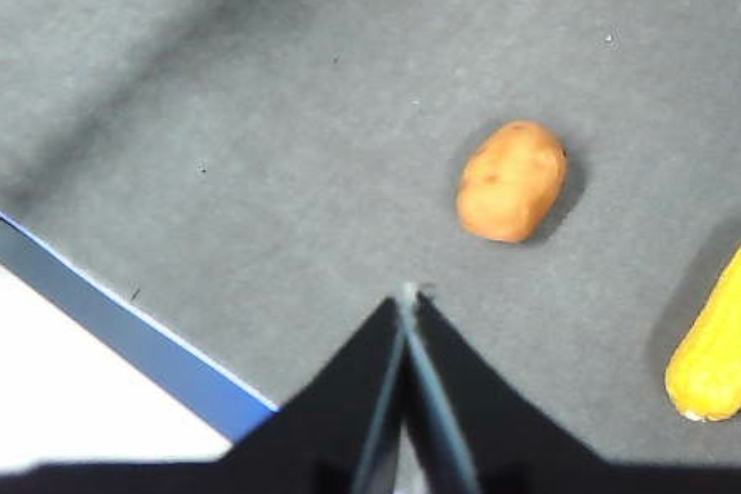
If I'm looking through this camera, how far away is the yellow corn cob?
0.410 metres
Any idea how wide the potato is?
0.060 metres
Along its longest axis, how long is the potato?
0.086 metres
